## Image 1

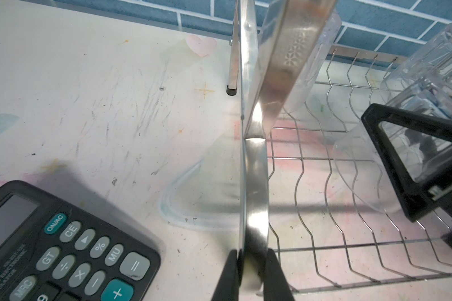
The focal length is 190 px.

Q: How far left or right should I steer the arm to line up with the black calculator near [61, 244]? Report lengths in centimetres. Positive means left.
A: 16.4
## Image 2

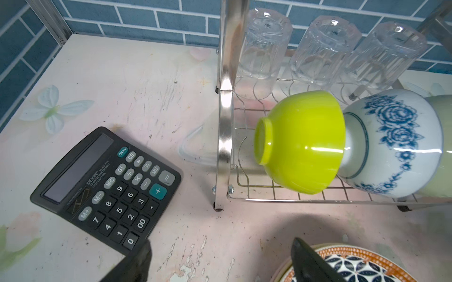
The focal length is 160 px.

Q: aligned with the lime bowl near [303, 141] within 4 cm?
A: no
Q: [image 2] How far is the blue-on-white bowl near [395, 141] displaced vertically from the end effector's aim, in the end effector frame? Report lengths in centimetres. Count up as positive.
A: 3.3
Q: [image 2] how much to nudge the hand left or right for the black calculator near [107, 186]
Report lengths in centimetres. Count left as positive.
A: 15.5
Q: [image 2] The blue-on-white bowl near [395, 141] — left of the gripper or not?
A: no
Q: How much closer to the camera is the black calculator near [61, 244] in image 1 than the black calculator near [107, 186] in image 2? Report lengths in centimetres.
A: 5.7
